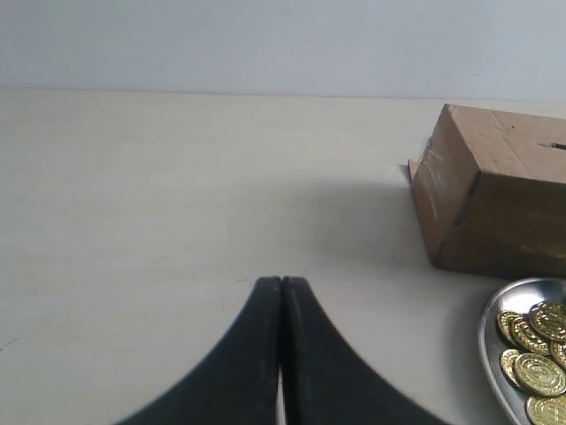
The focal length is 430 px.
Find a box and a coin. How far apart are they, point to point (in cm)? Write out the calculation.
Box: pixel (488, 185), depth ≈ 33.6 cm
Coin: pixel (537, 372), depth ≈ 30.4 cm
Difference across the image ≈ 13.1 cm
Depth difference = 33.6 - 30.4 = 3.2 cm
Straight-line distance = sqrt(difference across the image^2 + depth difference^2) = sqrt(13.1^2 + 3.2^2) = 13.5 cm
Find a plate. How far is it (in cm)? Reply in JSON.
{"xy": [519, 296], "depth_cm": 35.9}
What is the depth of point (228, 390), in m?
0.066
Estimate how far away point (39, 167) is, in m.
0.459
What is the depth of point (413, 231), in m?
0.433
